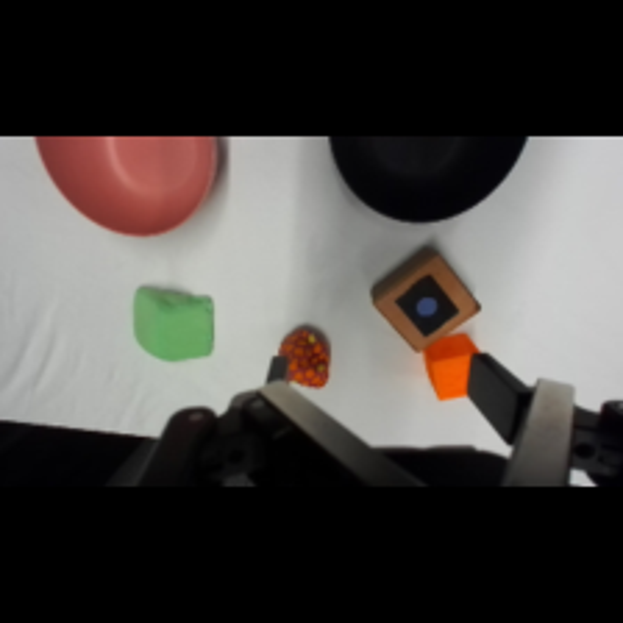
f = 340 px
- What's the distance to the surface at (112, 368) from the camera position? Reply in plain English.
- Roughly 489 mm from the viewpoint.
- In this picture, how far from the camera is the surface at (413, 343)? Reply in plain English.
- It's 404 mm away.
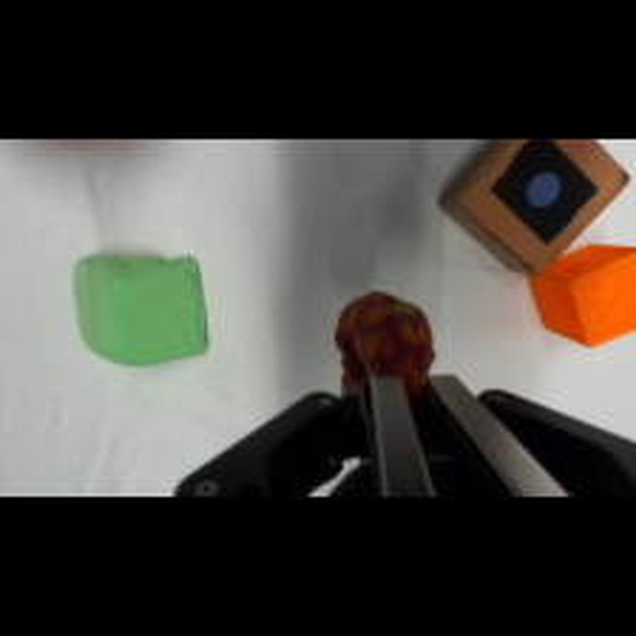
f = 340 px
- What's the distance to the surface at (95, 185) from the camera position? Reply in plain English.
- Roughly 274 mm from the viewpoint.
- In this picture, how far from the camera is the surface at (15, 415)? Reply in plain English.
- It's 322 mm away.
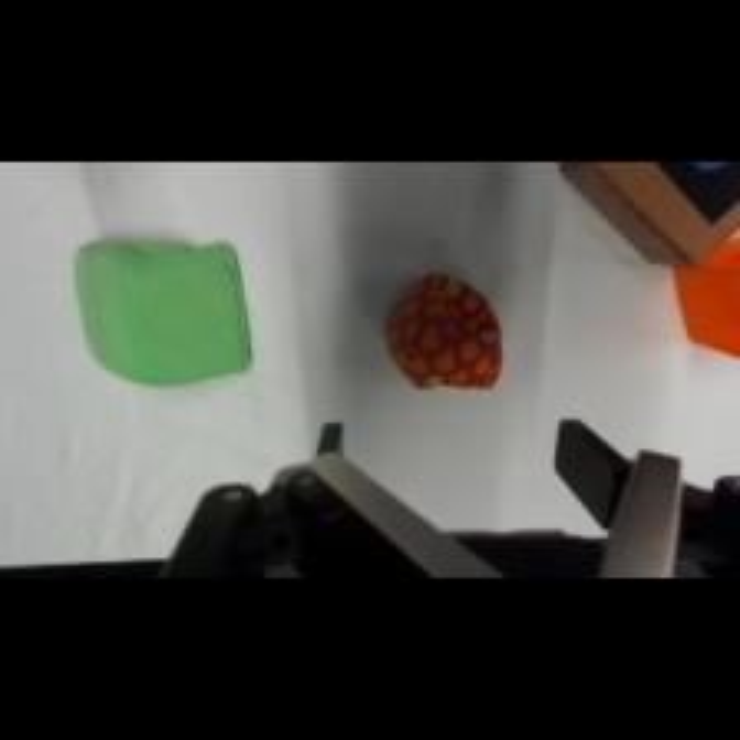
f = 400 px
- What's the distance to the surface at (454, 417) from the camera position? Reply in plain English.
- Roughly 291 mm from the viewpoint.
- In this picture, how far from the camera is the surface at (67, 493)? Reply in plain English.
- It's 315 mm away.
